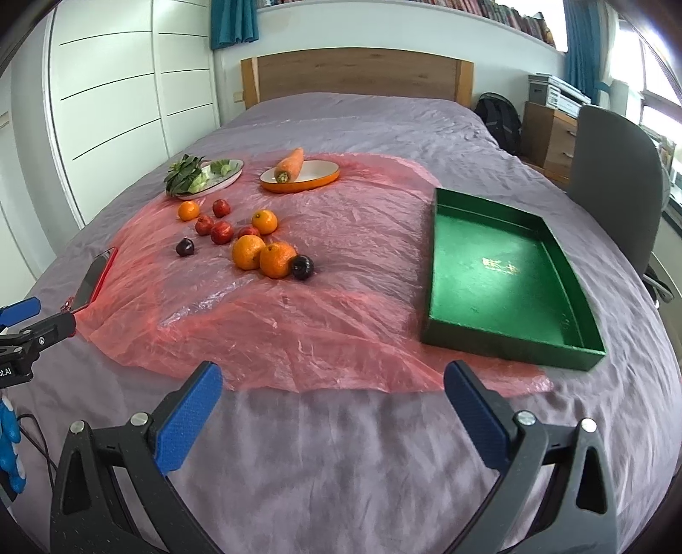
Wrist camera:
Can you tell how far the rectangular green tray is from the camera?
0.284 m

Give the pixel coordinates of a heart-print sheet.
can't see any heart-print sheet

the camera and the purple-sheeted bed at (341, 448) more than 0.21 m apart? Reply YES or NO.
NO

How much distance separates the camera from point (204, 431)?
0.167 m

